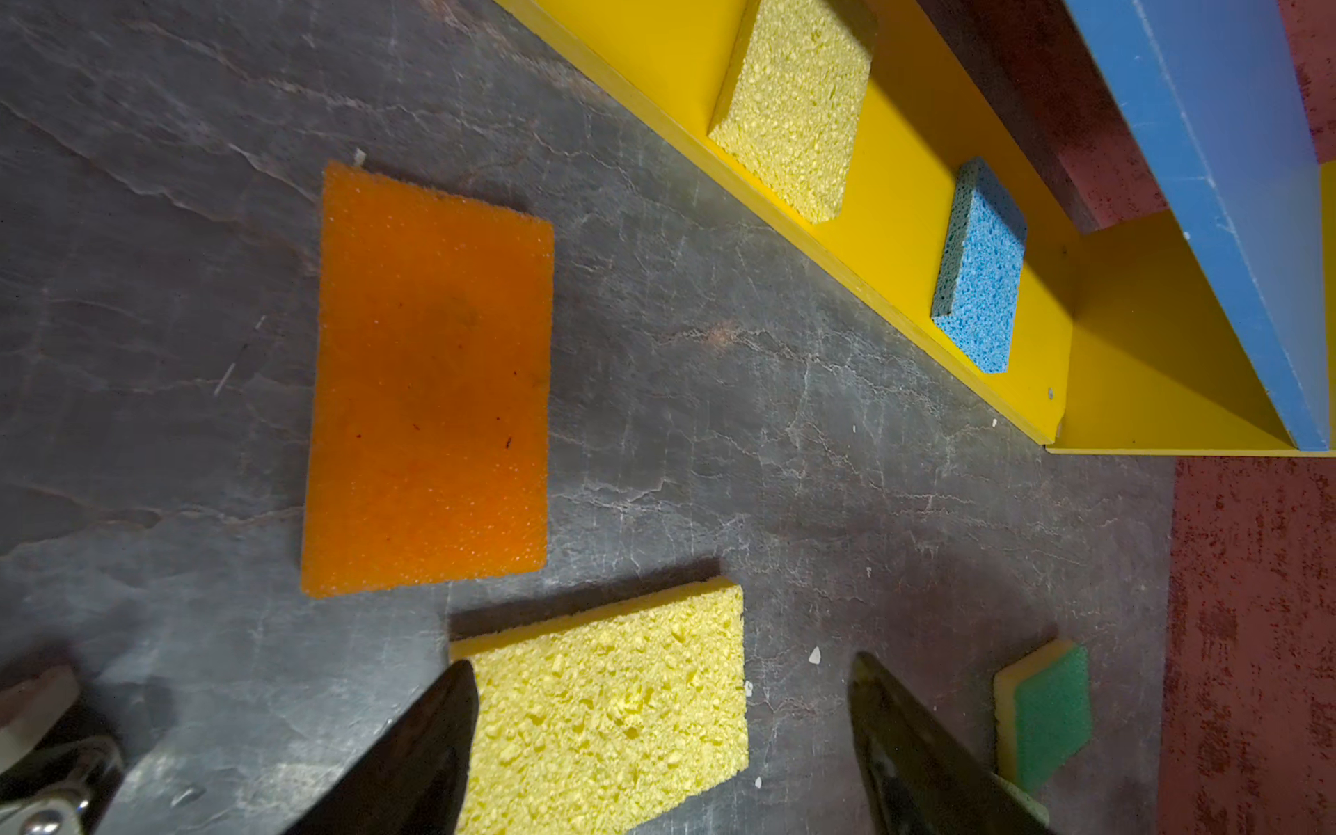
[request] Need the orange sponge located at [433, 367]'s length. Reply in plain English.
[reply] Around 11.3 centimetres, longest side.
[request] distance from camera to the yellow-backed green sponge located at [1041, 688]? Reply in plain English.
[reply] The depth is 34.8 centimetres.
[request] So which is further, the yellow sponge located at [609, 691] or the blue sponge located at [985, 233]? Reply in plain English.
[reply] I'd go with the blue sponge.
